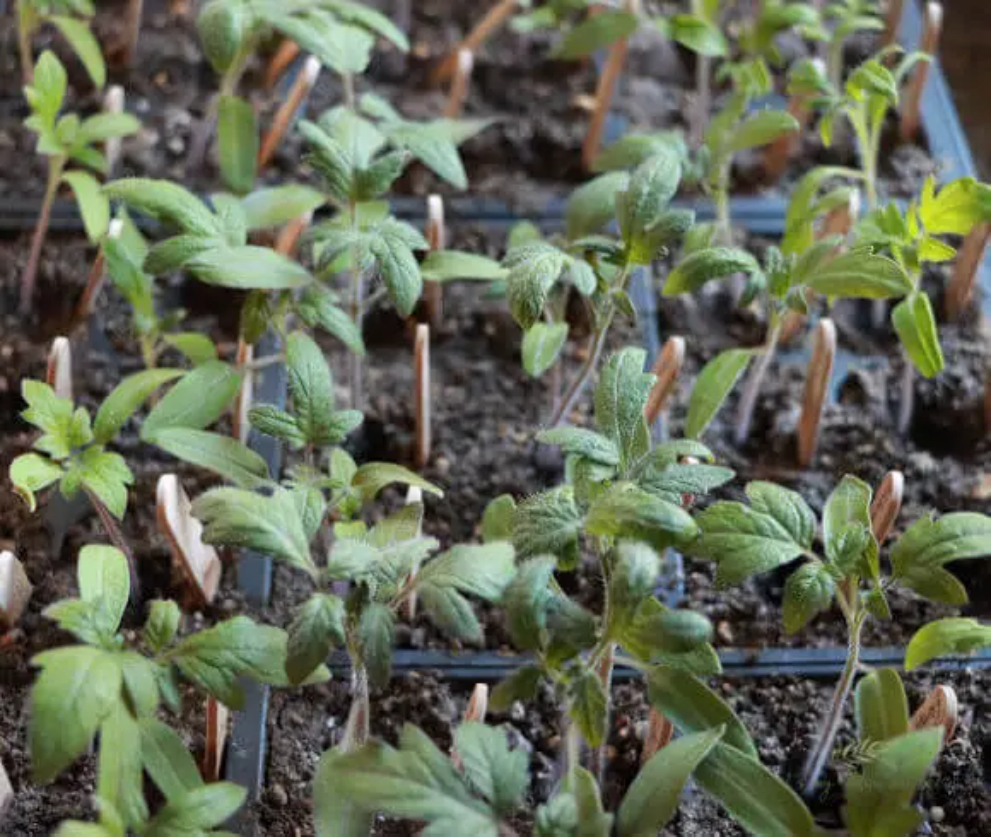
Which object has the greater depth, the green leaf seen at (69, 704) or the wooden plant marker seen at (815, 390)?
wooden plant marker
Need to know the nearer one: the surface at (455, 224) or the surface at (43, 564).
surface at (43, 564)
how far away is the fuzzy stem seen at (834, 706) from the wooden plant marker seen at (815, 390)
Use cm. Just the number.
11.0
